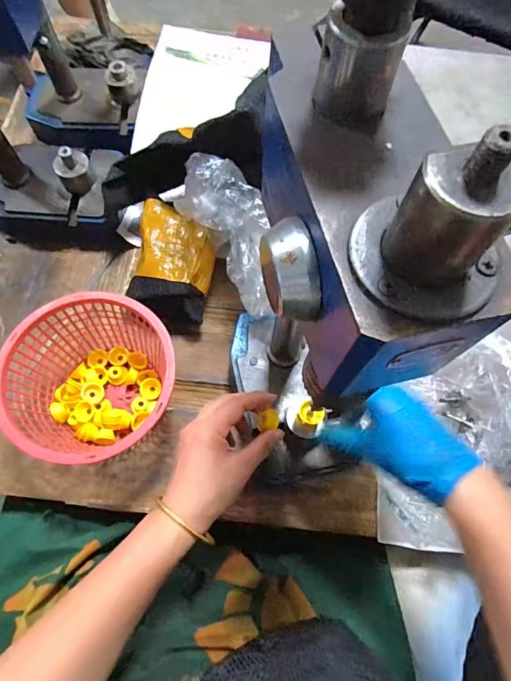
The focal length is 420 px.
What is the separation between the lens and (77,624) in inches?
11.45

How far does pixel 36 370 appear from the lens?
0.456m

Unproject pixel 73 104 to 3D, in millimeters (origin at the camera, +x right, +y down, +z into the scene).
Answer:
(-264, -342, 607)

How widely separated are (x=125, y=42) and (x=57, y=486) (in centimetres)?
69.5

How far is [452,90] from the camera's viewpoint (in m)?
0.685

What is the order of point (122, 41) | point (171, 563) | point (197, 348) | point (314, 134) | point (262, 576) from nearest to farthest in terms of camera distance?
1. point (314, 134)
2. point (171, 563)
3. point (262, 576)
4. point (197, 348)
5. point (122, 41)

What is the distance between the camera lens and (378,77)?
169mm

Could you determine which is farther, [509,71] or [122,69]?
[509,71]

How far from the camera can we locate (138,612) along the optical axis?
1.025 feet

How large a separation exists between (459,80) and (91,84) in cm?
58.7

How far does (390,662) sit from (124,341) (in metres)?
0.437

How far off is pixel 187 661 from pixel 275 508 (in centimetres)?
15.7

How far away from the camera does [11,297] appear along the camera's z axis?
1.807ft

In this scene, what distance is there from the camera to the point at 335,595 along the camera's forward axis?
1.514 ft

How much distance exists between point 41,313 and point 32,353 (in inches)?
1.97

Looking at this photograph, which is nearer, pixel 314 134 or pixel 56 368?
pixel 314 134

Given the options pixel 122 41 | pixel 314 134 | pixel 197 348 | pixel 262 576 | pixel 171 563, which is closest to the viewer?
pixel 314 134

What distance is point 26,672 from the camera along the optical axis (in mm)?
272

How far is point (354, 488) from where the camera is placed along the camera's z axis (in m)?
0.473

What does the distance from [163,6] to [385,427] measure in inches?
76.08

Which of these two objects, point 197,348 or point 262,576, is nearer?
point 262,576

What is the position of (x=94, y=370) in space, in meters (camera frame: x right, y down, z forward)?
(-0.194, 0.037, 0.503)

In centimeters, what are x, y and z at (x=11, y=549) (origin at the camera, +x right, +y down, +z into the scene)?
(-25.8, 22.1, 44.3)
